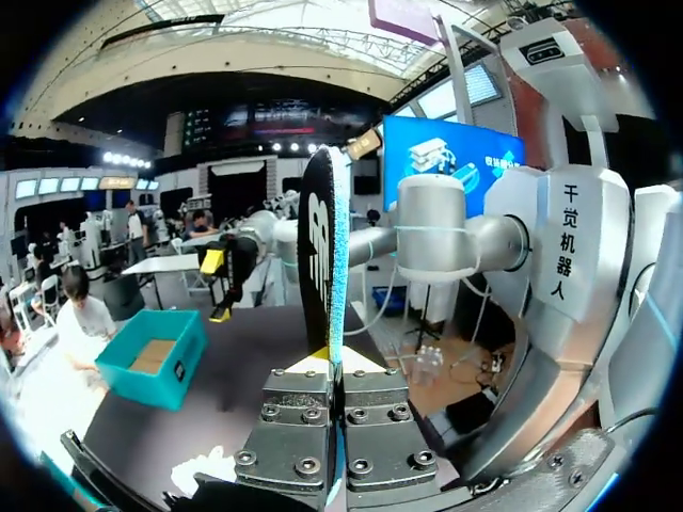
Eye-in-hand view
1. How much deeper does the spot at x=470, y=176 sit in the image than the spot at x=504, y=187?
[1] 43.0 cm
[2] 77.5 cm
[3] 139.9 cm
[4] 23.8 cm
2
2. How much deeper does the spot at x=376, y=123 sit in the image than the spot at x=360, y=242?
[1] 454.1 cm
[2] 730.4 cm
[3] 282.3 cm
1
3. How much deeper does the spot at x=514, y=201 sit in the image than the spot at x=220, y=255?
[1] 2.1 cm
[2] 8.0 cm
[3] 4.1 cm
2
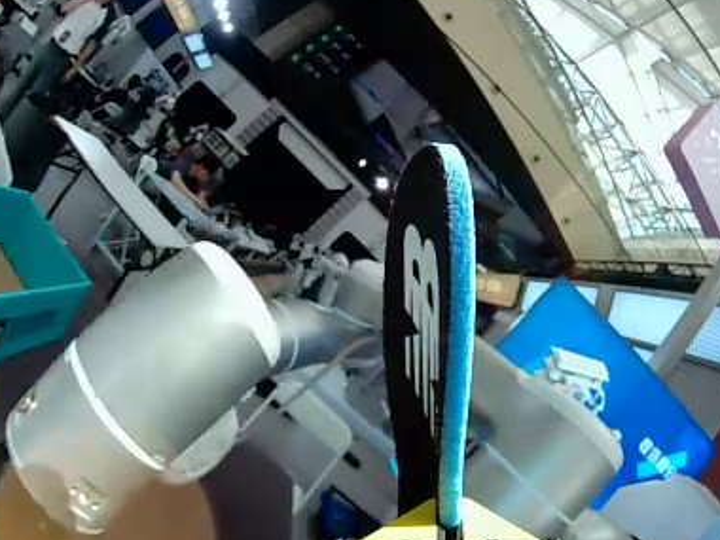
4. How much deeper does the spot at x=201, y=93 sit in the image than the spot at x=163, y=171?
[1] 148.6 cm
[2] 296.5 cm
2
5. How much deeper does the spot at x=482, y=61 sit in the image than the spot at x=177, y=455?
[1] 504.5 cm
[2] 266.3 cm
1
